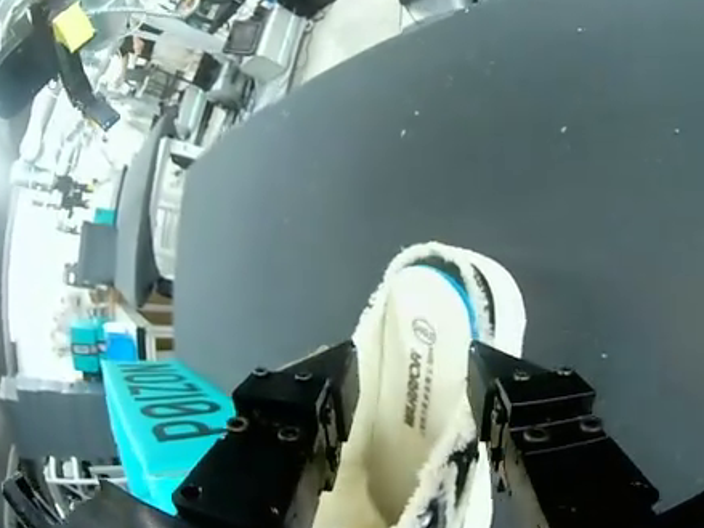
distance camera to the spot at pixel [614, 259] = 0.133 metres.
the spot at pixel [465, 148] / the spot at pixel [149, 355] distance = 1.294 metres.
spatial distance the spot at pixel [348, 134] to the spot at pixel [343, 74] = 0.074 metres.
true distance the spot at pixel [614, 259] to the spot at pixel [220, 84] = 2.409 metres.
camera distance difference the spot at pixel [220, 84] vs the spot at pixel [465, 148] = 1.746 metres.
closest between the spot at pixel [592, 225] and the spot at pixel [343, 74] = The spot at pixel [592, 225].
